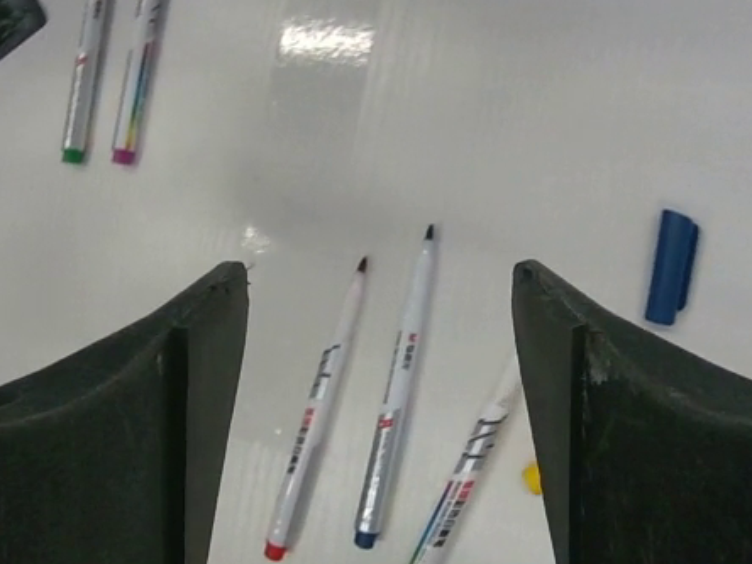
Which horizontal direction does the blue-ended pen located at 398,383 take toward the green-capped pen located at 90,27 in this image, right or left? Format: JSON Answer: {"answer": "left"}
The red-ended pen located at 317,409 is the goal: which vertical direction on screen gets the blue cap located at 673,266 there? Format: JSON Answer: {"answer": "down"}
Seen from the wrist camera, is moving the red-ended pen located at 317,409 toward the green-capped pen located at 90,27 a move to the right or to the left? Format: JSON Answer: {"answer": "left"}
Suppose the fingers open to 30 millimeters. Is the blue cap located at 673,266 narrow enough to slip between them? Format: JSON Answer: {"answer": true}
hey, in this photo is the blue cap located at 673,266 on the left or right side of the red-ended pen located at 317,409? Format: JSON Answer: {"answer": "right"}
